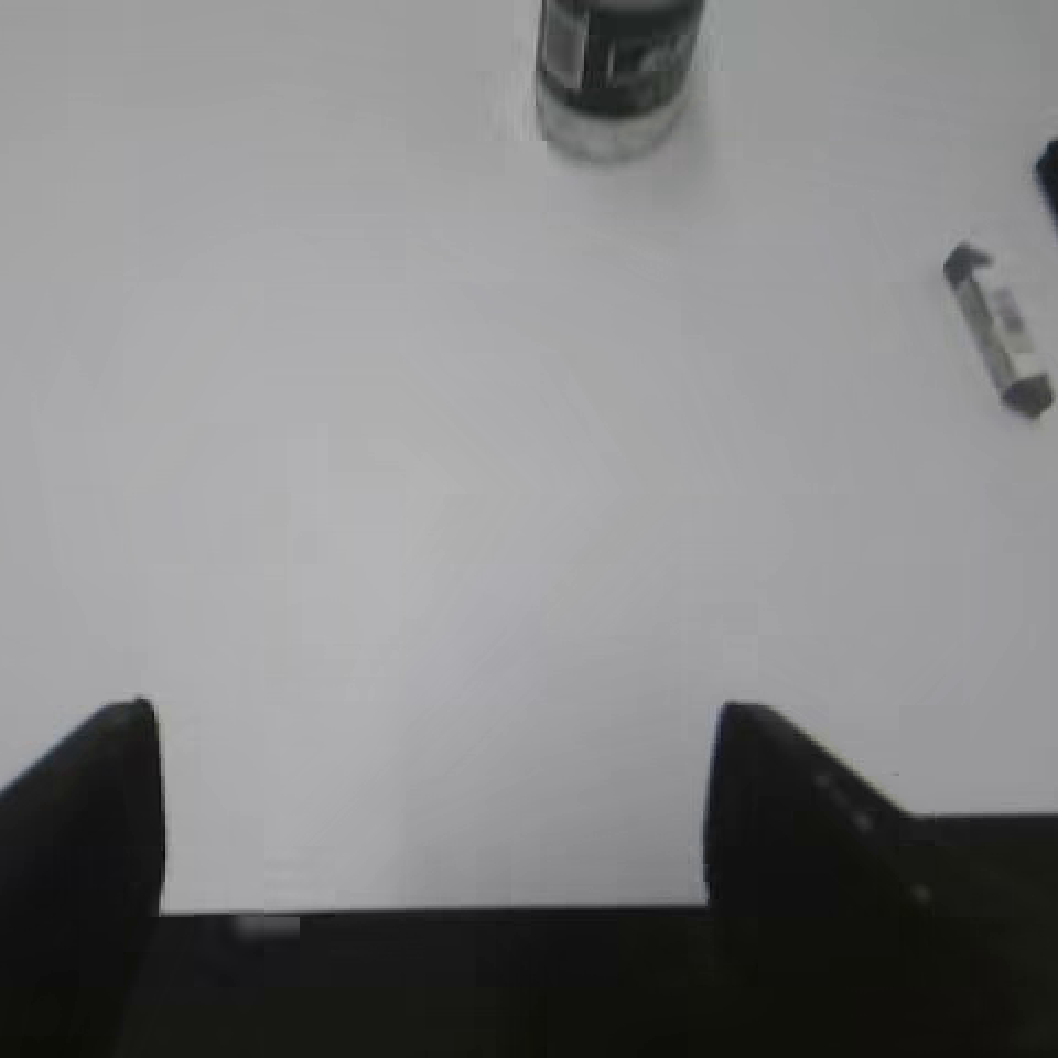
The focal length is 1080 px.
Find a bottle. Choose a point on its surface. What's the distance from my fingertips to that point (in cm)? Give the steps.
Where the fingertips would meet: pixel (430, 810), depth ≈ 12.0 cm
Bottle: pixel (613, 56), depth ≈ 38.1 cm
Ahead = object depth − fingertip depth = 38.1 − 12.0 = 26.1 cm
Right of the fingertips ≈ 7.0 cm
Down from the fingertips ≈ -18.7 cm
Total distance = √(ahead² + right² + down²) = √(26.1² + 7.0² + (-18.7)²) = 32.9 cm
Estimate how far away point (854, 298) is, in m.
0.406
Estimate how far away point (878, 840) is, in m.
0.087
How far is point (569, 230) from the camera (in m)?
0.423
